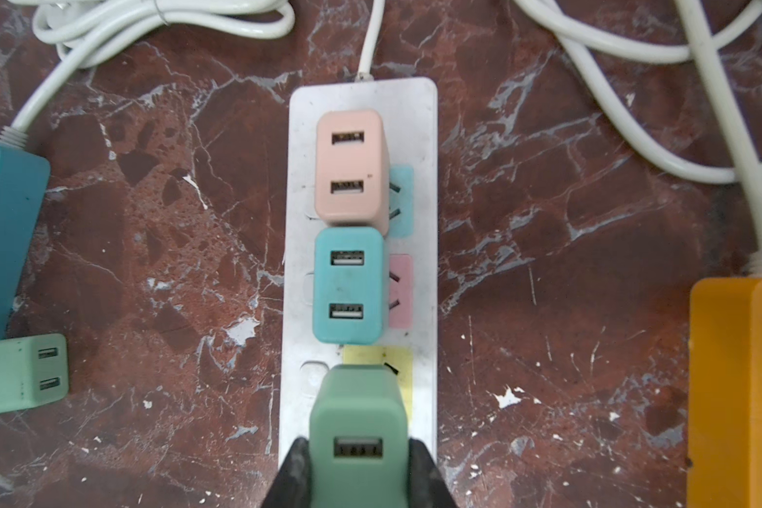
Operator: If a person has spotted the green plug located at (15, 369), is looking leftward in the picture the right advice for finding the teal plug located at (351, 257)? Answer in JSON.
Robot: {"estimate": "no"}
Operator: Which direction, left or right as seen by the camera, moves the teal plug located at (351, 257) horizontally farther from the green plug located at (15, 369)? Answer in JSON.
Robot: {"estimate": "right"}
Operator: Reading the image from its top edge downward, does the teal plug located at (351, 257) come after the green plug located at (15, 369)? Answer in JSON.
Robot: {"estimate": "no"}
